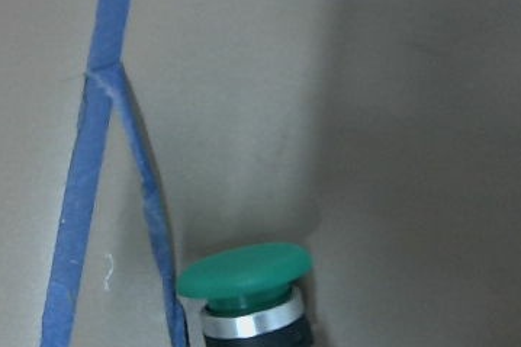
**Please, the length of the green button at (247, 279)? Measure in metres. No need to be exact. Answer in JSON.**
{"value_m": 0.04}

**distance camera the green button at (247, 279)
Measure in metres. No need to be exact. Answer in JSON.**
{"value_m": 0.17}

